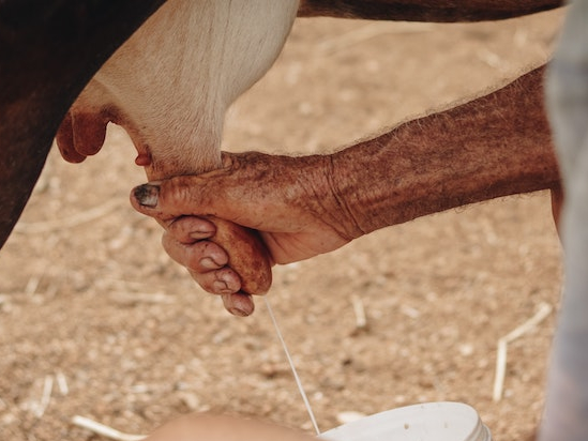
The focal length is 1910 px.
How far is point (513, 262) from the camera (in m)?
2.005
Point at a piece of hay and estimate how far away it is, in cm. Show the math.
Pixel: (506, 348)
Opposite edges: (491, 398), (541, 303)
Apparent size = √((541 - 491)² + (398 - 303)²) = 107 px
Real size ≈ 10.5 cm
Distance = focal length · real size / apparent size = 1910 · 10.5 / 107 = 187.4 cm
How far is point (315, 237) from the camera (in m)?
1.489
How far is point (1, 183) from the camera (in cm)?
122.0
